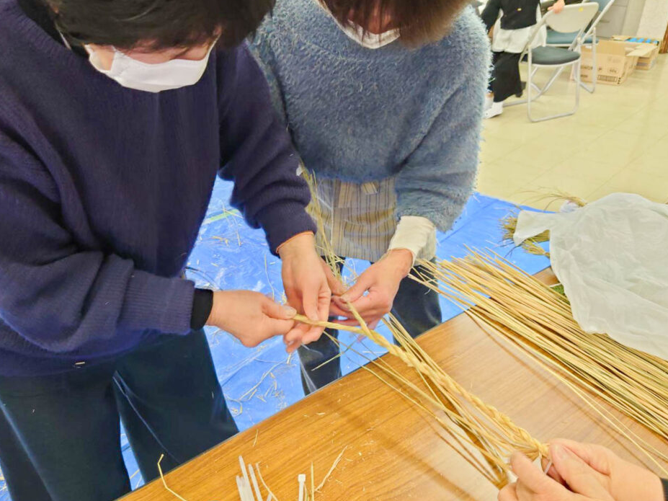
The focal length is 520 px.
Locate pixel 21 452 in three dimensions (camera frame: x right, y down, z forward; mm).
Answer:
(-618, 399, 1014)

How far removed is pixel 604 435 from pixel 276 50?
1.01m

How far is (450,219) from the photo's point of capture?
129 cm

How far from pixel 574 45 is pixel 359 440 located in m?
4.89

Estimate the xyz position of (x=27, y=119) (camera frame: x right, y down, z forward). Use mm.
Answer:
(-409, -175, 677)

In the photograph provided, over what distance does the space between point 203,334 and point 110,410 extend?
260mm

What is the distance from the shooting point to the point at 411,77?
1.13 meters

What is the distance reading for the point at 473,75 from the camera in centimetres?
115

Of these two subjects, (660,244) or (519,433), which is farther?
(660,244)

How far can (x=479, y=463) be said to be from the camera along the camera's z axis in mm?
841

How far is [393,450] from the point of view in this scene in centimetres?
84

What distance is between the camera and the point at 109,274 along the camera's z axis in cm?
80

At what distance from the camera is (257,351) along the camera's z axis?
2165 mm

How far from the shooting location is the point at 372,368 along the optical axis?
0.99 metres

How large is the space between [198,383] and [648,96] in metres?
5.72

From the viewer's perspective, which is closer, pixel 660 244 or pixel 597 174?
pixel 660 244

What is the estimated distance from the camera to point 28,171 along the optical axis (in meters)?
0.70

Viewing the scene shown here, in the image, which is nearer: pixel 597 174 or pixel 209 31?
pixel 209 31

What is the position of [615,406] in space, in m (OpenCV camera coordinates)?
(0.51, 0.28, 0.94)

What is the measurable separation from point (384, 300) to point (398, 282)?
0.07 m

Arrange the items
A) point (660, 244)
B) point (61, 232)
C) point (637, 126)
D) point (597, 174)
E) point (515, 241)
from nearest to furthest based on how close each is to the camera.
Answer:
1. point (61, 232)
2. point (660, 244)
3. point (515, 241)
4. point (597, 174)
5. point (637, 126)

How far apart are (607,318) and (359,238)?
2.25 feet

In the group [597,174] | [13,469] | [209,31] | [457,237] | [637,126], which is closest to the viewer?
[209,31]
